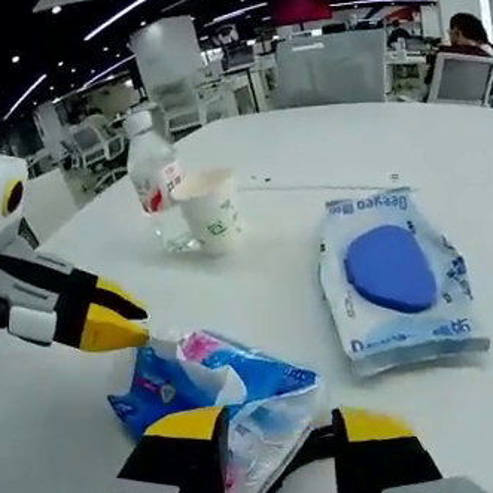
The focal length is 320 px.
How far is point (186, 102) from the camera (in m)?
2.779
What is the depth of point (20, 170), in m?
0.151
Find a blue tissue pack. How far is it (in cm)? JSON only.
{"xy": [393, 279], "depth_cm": 26.0}
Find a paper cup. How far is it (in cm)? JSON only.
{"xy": [206, 197], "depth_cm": 31.6}
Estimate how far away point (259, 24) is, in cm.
300.4
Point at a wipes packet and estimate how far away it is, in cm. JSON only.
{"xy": [198, 368], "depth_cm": 16.7}
